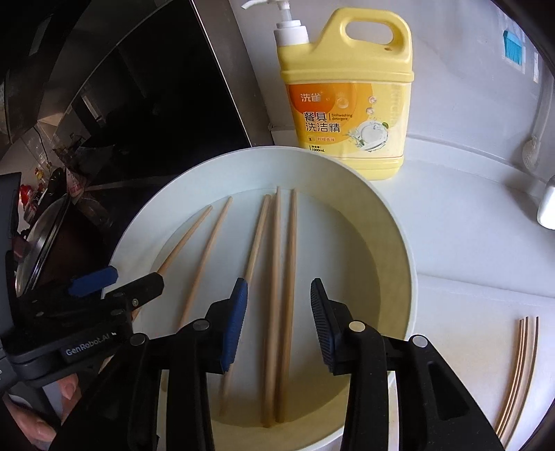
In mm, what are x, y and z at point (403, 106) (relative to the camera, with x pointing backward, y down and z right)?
(-160, -133, 128)

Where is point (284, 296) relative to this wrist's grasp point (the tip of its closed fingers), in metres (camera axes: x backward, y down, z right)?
(-0.053, 0.016, 0.004)

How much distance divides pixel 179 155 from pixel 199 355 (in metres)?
0.35

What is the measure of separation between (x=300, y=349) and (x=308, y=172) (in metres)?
0.17

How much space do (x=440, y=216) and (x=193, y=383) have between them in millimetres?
284

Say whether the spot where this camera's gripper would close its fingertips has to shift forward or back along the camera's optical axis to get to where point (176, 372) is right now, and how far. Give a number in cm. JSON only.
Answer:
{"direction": "back", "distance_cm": 7.8}

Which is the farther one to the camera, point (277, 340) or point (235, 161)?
point (235, 161)

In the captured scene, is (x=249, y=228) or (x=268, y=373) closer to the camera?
(x=268, y=373)

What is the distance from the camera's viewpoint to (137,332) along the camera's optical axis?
0.18m

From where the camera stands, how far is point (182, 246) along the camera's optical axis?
0.797 ft

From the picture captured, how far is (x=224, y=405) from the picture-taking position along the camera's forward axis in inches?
5.38

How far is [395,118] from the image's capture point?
17.3 centimetres

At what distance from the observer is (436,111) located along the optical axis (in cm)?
19.7

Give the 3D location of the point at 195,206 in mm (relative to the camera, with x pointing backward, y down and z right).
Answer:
(-262, -39, -109)

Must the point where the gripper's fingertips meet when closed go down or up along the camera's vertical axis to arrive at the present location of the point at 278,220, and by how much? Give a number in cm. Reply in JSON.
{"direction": "up", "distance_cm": 5.4}

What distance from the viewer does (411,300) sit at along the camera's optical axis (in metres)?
0.10

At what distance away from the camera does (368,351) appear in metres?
0.06

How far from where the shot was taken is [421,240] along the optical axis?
0.655 ft

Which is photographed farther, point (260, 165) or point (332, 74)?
point (260, 165)

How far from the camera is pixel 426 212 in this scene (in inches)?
8.53

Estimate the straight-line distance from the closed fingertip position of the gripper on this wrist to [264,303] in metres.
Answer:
0.06

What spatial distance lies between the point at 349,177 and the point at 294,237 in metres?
0.08

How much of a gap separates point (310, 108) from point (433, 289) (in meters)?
0.22

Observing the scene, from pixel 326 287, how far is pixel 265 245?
2.93 inches

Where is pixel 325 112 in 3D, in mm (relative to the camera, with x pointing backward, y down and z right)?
(-189, -128, 48)
